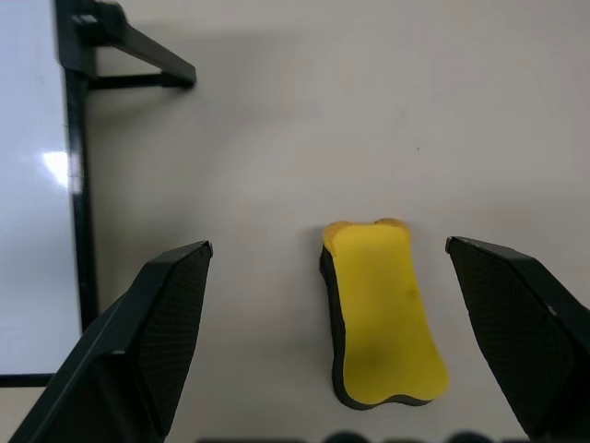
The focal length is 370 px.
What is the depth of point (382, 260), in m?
0.153
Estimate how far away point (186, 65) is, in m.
0.166
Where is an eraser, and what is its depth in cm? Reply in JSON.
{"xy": [382, 314], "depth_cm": 14.7}
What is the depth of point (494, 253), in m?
0.082
